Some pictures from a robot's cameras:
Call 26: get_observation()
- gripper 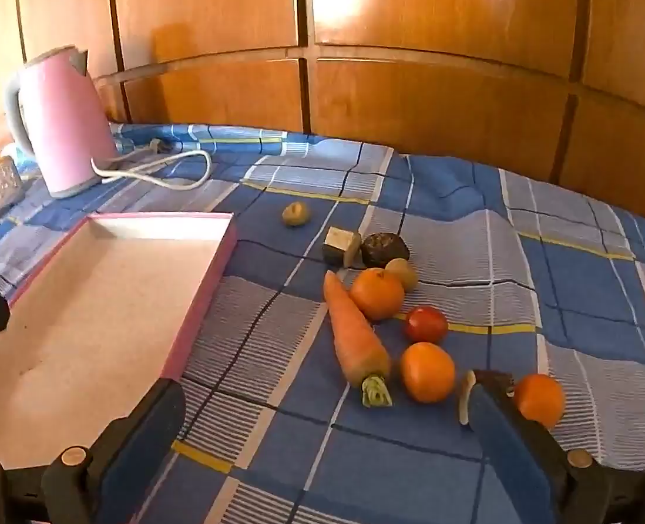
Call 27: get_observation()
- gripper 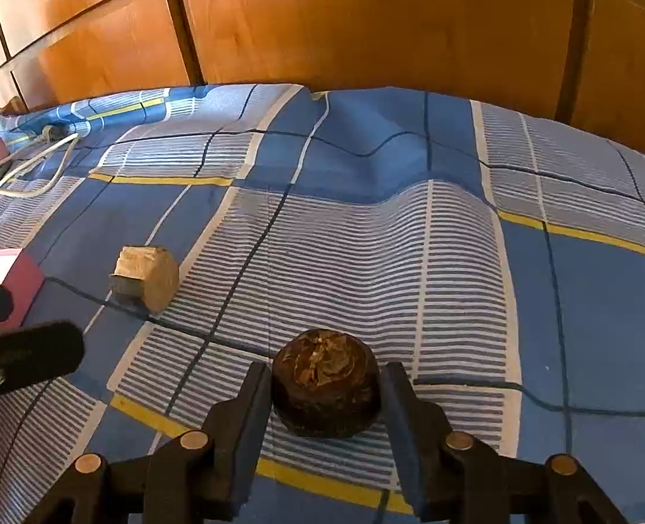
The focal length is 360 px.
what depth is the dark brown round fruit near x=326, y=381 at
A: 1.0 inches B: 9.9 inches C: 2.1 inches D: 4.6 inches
D: 4.6 inches
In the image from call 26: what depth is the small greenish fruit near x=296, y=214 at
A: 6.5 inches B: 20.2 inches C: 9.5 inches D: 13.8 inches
D: 13.8 inches
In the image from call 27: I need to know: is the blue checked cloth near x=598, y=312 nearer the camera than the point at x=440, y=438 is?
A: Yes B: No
B: No
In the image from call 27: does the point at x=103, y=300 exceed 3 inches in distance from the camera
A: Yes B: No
A: Yes
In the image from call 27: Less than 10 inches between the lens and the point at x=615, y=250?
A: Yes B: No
A: Yes
